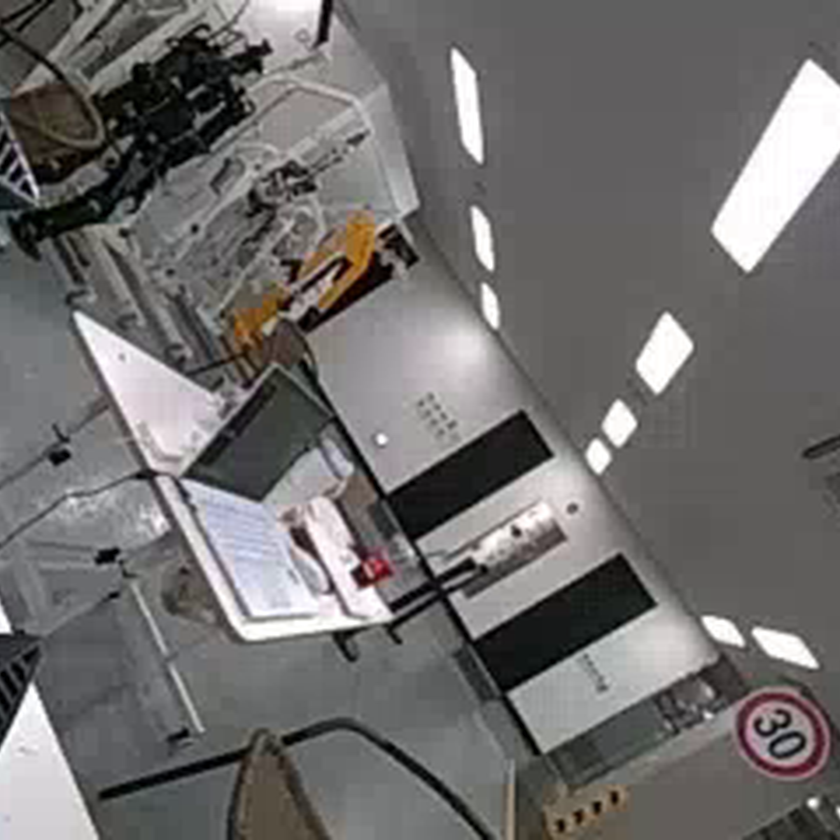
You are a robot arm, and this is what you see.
Before I pick it up, is the round red-rimmed sign at x=782, y=722 wider than 100 cm? True or false?
false

